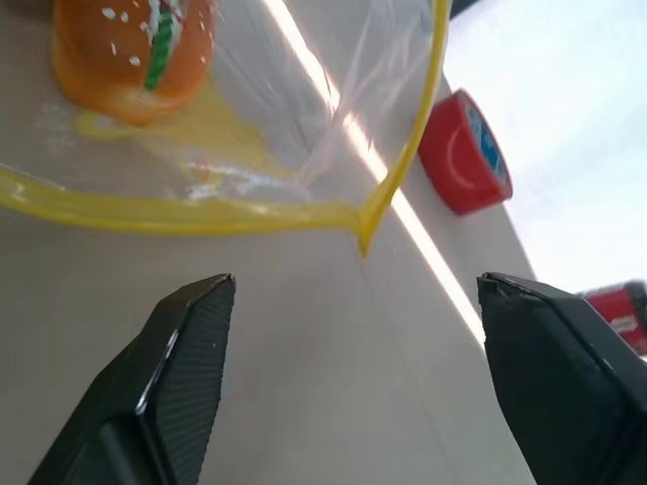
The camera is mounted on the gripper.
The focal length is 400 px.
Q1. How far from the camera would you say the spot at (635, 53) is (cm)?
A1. 58.0 centimetres

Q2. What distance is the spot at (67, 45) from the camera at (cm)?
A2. 11.4 centimetres

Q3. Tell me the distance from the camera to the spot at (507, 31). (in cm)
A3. 68.1 centimetres

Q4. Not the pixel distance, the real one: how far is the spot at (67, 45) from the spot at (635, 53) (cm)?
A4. 74.9 centimetres

